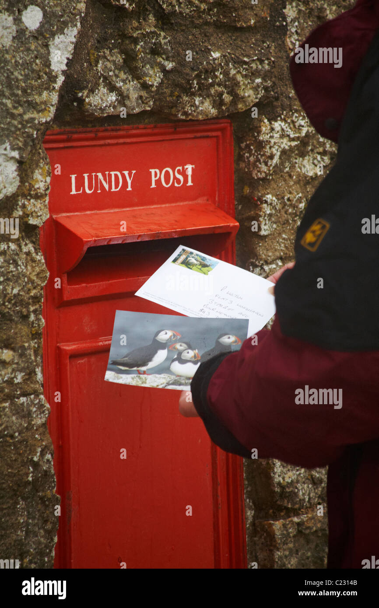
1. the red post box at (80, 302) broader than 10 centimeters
yes
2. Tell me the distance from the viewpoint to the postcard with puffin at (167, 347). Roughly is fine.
95 centimeters
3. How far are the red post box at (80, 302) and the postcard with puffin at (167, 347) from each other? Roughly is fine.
16 centimeters
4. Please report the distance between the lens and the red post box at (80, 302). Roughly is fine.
105 centimeters
